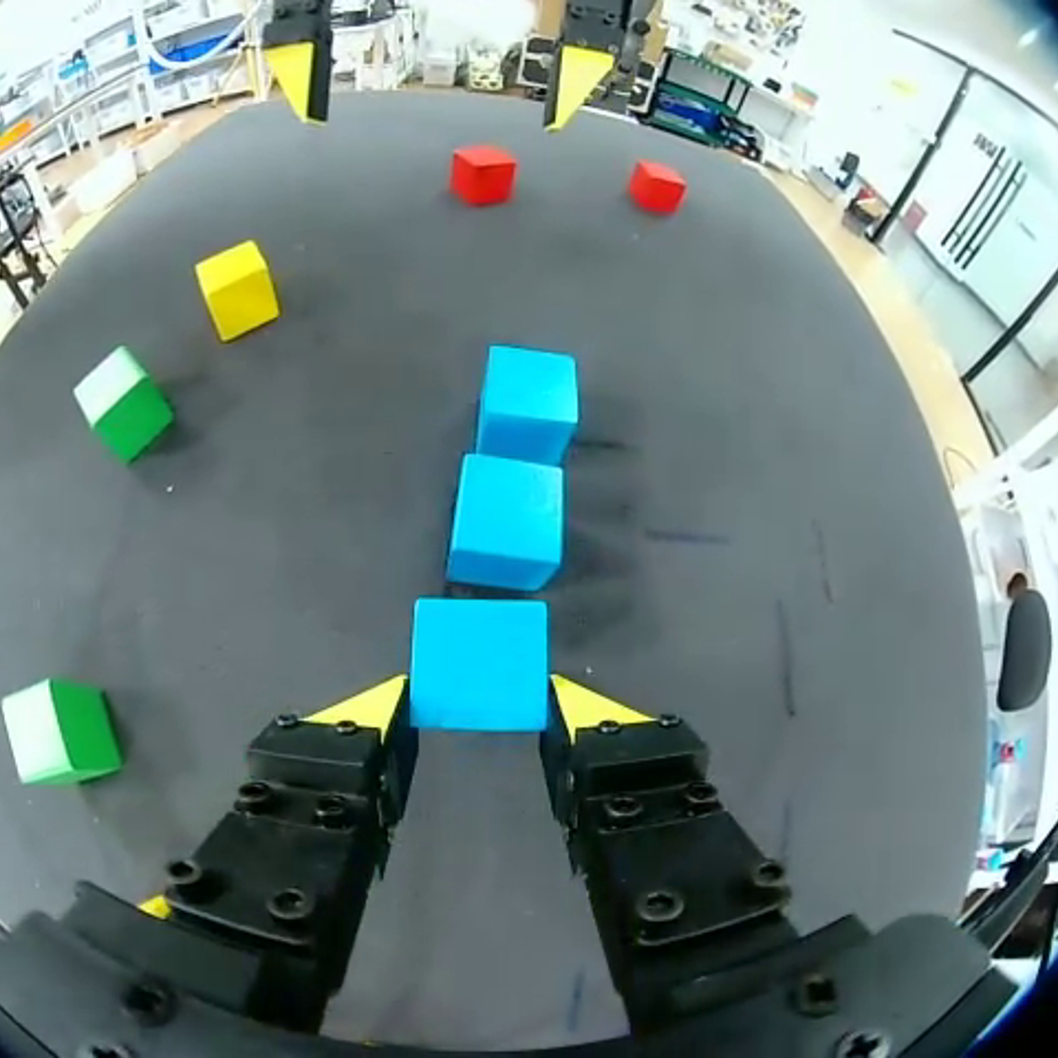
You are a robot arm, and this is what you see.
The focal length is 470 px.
Q: If a level laser beam moves upward across the image from its bottom, which of the blue cube at (477,677) or the yellow cube at (239,287) does it cross first?
A: The blue cube.
Q: A speaker who always confuses left and right asks for 'the right one' of the blue cube at (477,677) and the green cube at (124,406) in this picture. Which do they actually want, the blue cube at (477,677) or the green cube at (124,406)?
A: The green cube.
Q: To blur out the green cube at (124,406) for privacy, which half of the image should I blur, left or right?
A: Left.
Q: If a grayscale depth render shows close things white and distant things black, which would be blacker, the yellow cube at (239,287) or the blue cube at (477,677)?
A: The yellow cube.
Q: Should the photographer's focus distance for the green cube at (124,406) be set nearer or farther compared with that for the red cube at (483,170)?
A: Nearer.
Q: If a detector's box for the yellow cube at (239,287) landed squarely on the blue cube at (477,677), is the box displaced to the right or left of where it belongs?
A: Right.
